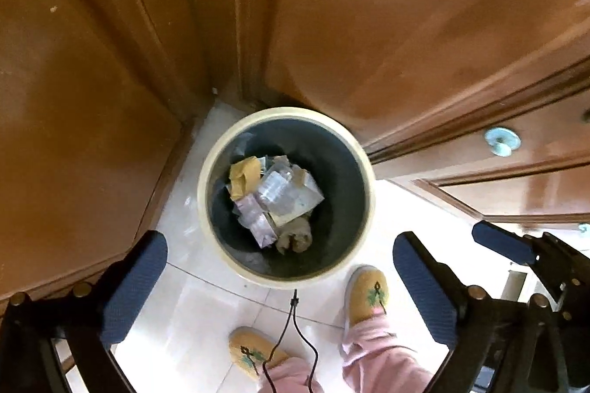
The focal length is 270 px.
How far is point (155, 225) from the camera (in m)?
0.502
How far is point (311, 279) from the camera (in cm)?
32.0
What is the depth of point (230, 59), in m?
0.346
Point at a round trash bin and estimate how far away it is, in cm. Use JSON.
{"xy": [315, 142], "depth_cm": 42.5}
